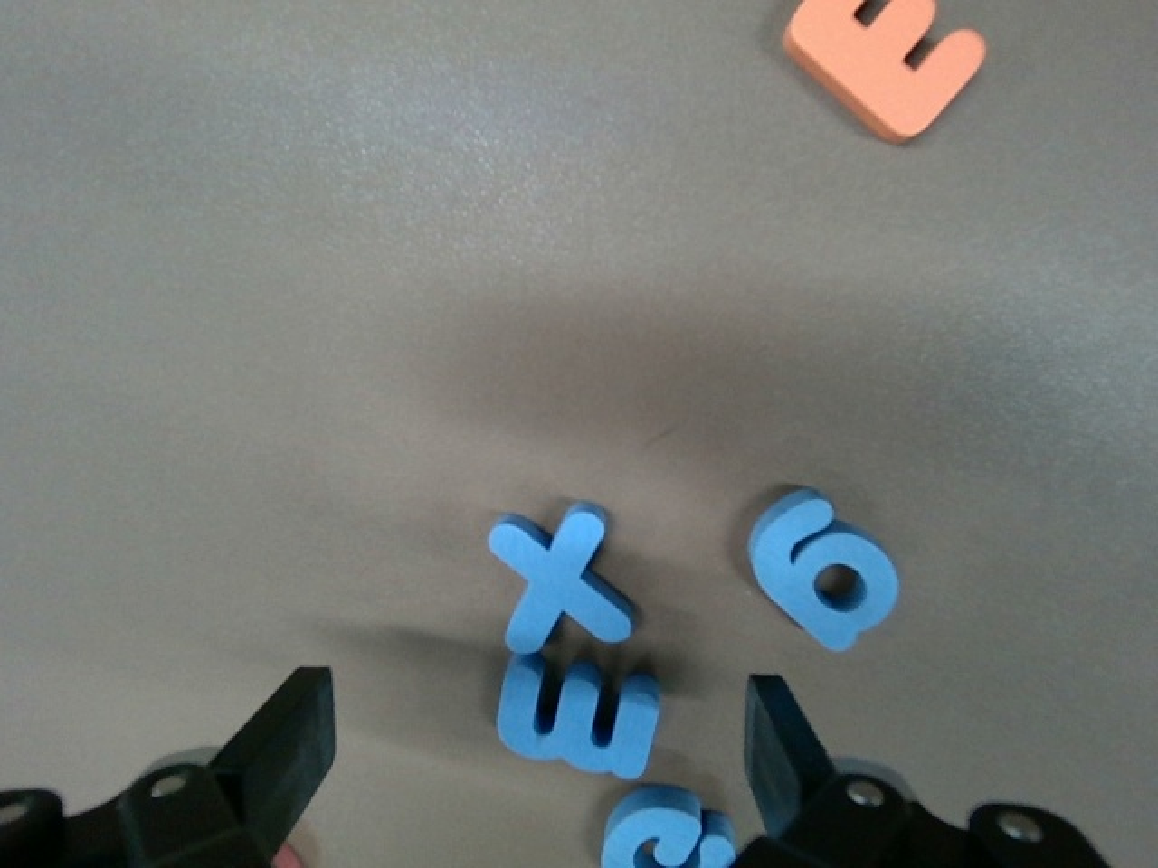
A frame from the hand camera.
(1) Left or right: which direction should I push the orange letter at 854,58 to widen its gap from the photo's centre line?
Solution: right
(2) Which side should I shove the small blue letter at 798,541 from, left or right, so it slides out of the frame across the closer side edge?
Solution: left
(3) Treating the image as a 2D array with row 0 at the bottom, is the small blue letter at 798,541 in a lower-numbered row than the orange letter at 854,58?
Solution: yes
